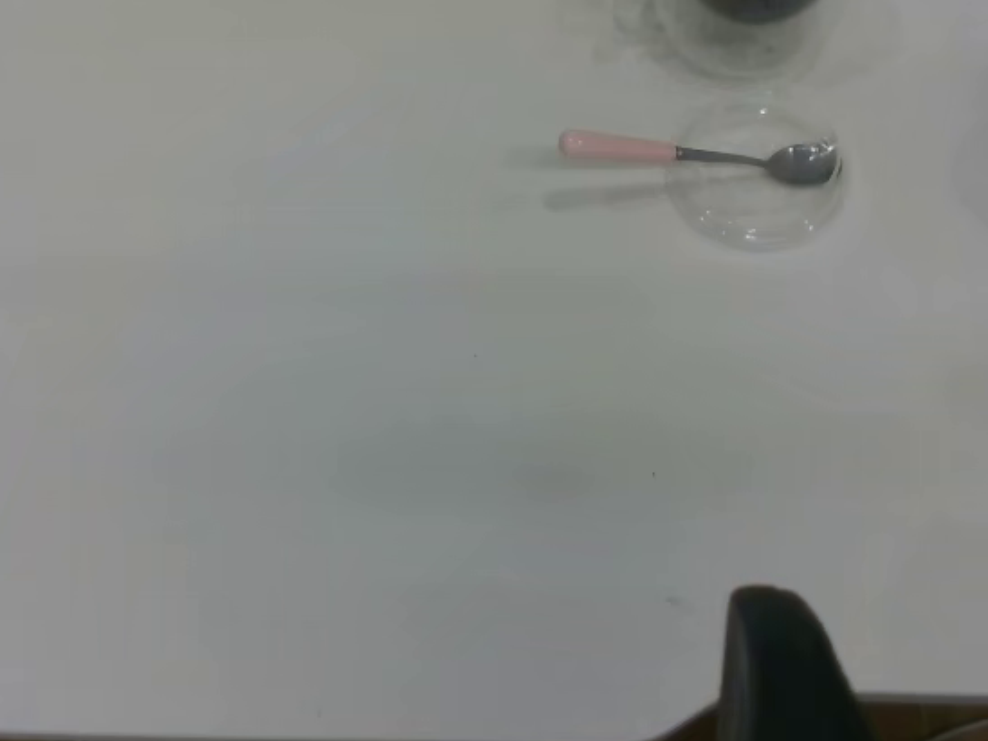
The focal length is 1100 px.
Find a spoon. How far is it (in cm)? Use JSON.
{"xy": [805, 164], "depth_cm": 55.7}
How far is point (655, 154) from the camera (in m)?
0.569
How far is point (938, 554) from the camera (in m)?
0.478
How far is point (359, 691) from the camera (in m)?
0.459
